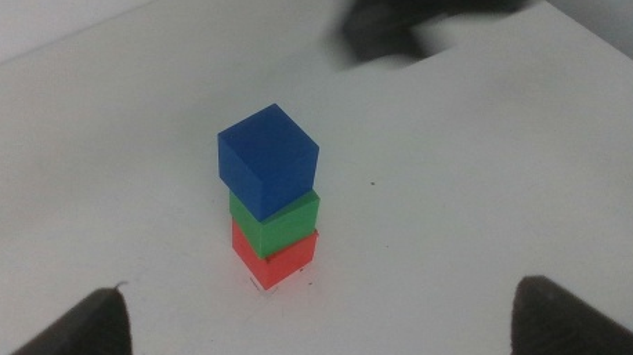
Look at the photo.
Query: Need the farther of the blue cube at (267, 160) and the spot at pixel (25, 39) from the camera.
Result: The spot at pixel (25, 39) is further away.
